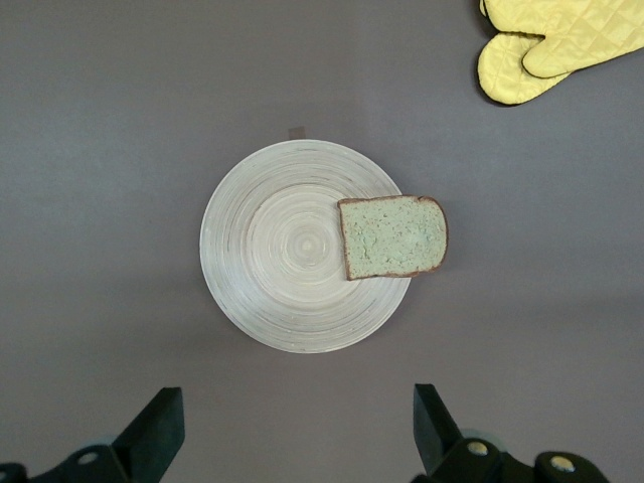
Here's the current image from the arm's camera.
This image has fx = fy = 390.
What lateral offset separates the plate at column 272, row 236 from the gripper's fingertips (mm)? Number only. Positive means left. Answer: 68
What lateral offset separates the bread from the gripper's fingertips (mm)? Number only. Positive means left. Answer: -103
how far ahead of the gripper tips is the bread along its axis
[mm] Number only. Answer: 366
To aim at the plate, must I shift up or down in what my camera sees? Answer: up
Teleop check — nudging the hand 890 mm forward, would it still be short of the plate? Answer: No
